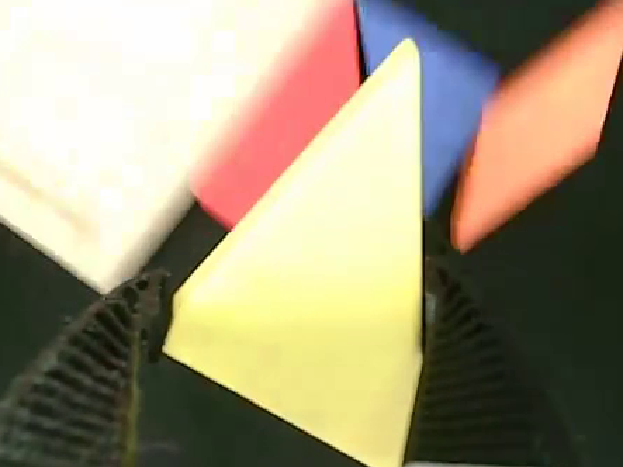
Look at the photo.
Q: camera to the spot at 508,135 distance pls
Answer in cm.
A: About 19.2 centimeters from the camera.
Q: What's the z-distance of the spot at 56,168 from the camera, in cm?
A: Roughly 18.0 centimeters from the viewpoint.
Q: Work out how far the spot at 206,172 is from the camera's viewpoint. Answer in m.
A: Looks like 0.187 meters.
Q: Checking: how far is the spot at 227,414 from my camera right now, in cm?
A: Depth: 21.4 centimeters.
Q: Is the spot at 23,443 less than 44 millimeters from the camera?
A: nope
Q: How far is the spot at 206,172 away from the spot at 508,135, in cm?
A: Straight line: 9.0 centimeters.
